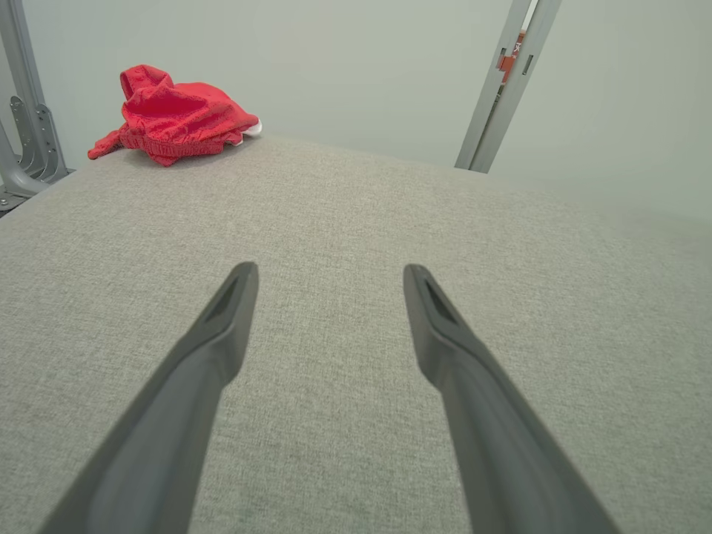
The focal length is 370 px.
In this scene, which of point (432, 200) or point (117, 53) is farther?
point (117, 53)

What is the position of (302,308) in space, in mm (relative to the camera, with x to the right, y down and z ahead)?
(-35, 27, 236)

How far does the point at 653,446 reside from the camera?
21.6cm

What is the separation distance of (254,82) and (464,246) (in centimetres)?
62.5

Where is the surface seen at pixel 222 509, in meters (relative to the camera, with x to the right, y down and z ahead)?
(-0.059, 0.108, 0.157)

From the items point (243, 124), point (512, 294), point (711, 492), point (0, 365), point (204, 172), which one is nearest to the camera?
point (0, 365)

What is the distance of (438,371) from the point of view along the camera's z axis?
8.4 centimetres

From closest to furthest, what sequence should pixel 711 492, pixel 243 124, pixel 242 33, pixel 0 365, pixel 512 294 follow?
1. pixel 0 365
2. pixel 711 492
3. pixel 512 294
4. pixel 243 124
5. pixel 242 33

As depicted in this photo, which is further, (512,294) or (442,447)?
(512,294)

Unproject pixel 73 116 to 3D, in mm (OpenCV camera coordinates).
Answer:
(-684, -365, 784)

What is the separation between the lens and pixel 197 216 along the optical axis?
293 mm

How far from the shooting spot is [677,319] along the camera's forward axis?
30.0cm

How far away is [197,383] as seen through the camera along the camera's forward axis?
0.07 metres

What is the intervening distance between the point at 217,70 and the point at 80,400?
0.74 meters

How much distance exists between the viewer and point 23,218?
0.27 m

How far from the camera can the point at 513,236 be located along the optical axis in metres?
0.35

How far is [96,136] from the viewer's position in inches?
31.89

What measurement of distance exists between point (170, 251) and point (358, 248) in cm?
14.4

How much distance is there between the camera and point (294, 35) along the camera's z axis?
0.67 meters

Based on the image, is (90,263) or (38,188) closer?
(90,263)

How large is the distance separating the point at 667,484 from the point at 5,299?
1.302ft

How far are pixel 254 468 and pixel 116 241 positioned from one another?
0.20 metres

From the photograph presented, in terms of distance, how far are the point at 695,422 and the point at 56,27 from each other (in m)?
1.12
